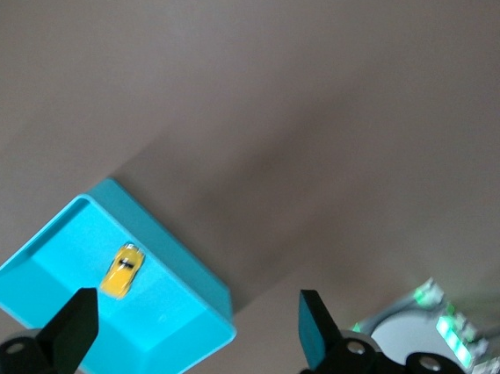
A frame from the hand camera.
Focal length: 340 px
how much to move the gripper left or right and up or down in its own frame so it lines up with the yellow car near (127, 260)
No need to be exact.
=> left: 0.15 metres, down: 0.13 metres
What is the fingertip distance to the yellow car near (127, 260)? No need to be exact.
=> 0.45 metres
